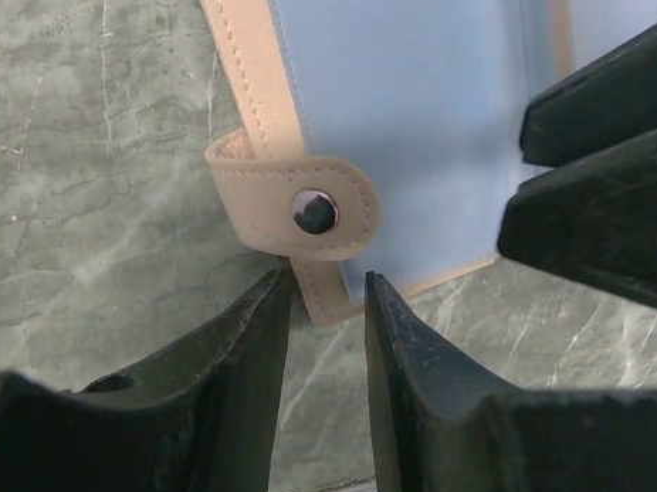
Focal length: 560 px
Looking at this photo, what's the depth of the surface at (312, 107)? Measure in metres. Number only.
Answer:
0.135
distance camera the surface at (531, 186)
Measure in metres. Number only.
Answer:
0.086
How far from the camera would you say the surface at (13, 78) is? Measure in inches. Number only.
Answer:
4.7
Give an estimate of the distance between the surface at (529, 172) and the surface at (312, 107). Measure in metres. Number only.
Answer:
0.068
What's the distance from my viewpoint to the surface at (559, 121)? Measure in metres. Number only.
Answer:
0.110
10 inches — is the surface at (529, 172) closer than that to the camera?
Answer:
Yes.
